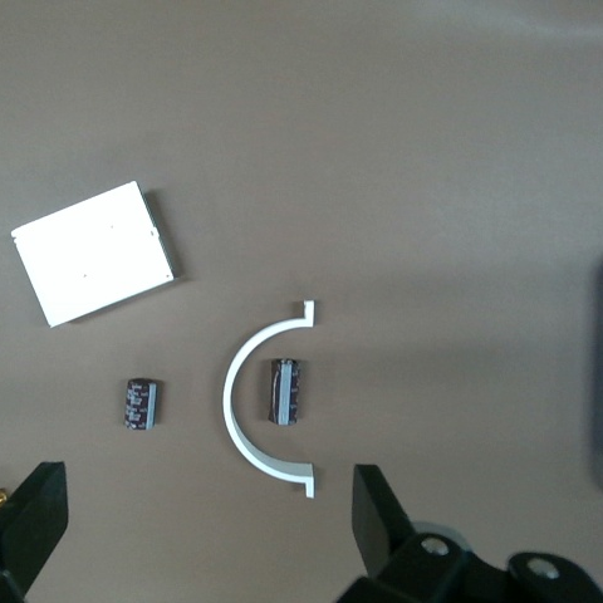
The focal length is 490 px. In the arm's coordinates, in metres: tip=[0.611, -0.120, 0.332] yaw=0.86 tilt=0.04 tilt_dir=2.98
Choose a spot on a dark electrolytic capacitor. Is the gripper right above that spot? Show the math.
Dark electrolytic capacitor: at (284, 369)
Going straight down, the gripper lands at: (237, 348)
Offset right in the image ≈ 0.047 m
Offset up in the image ≈ -0.018 m
Image right, in the arm's axes = (cos(yaw), sin(yaw)) = (cos(0.86), sin(0.86)) = (0.652, 0.758)
Image up, in the arm's axes = (-sin(yaw), cos(yaw)) = (-0.758, 0.652)
Move = offset right · image right + offset up · image up = 0.047 · (0.652, 0.758) + (-0.018) · (-0.758, 0.652) = (0.044, 0.024) m
New position = tip + move = (0.611, -0.120) + (0.044, 0.024) = (0.655, -0.096) m
Distance to move = √(0.044² + 0.024²) = 0.050 m
Lined up (within 0.02 m)? 0.050 ≥ 0.02, so no
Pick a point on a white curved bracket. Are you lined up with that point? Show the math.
White curved bracket: at (282, 470)
Going straight down, the gripper lands at: (237, 348)
Offset right in the image ≈ 0.043 m
Offset up in the image ≈ -0.124 m
Image right, in the arm's axes = (cos(yaw), sin(yaw)) = (cos(0.86), sin(0.86)) = (0.652, 0.758)
Image up, in the arm's axes = (-sin(yaw), cos(yaw)) = (-0.758, 0.652)
Move = offset right · image right + offset up · image up = 0.043 · (0.652, 0.758) + (-0.124) · (-0.758, 0.652) = (0.122, -0.048) m
New position = tip + move = (0.611, -0.120) + (0.122, -0.048) = (0.733, -0.168) m
Distance to move = √(0.122² + (-0.048)²) = 0.131 m
Lined up (within 0.02 m)? 0.131 ≥ 0.02, so no
